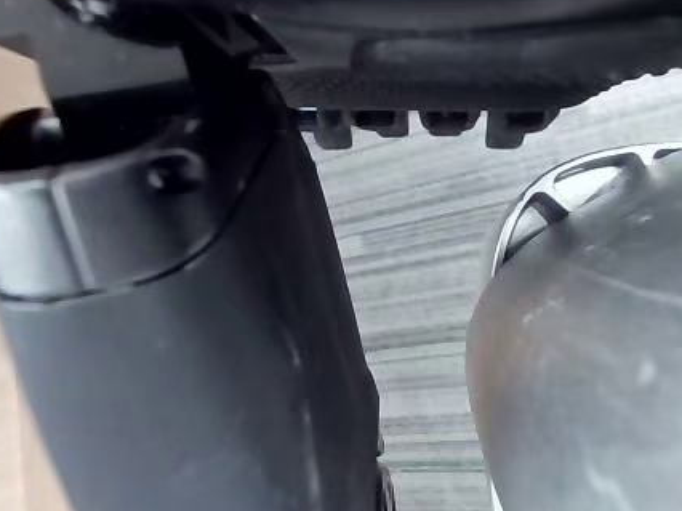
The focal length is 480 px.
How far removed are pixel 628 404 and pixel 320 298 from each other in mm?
45

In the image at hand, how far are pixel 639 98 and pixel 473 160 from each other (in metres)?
0.202

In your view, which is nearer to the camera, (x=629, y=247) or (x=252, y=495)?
(x=252, y=495)

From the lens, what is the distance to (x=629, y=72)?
0.075 metres

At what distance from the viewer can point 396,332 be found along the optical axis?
691mm

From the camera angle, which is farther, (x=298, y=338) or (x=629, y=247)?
(x=629, y=247)

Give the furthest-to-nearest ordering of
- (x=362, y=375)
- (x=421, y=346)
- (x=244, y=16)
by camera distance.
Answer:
(x=421, y=346), (x=362, y=375), (x=244, y=16)

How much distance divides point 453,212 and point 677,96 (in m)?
0.286

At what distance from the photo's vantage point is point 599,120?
54.5cm

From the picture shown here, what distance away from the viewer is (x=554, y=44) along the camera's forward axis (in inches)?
2.50

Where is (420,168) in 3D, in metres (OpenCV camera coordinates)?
(0.111, -0.120, 0.663)

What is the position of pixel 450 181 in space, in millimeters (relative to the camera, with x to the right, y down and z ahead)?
(149, -99, 641)

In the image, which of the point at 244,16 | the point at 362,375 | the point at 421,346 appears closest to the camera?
the point at 244,16

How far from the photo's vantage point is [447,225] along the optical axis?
64.6 centimetres

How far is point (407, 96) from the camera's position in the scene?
8.1 cm

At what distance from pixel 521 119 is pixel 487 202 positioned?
1.779 feet

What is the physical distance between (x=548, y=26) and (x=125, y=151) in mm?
52

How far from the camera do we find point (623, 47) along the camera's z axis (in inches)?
2.58

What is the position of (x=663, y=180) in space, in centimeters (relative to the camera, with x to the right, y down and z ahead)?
(6.9, -1.6, 9.9)

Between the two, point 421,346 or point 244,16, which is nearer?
point 244,16

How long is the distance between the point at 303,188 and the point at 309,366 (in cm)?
2.3

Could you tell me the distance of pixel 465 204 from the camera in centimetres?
63.2

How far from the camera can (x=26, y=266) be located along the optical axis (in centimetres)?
5.0
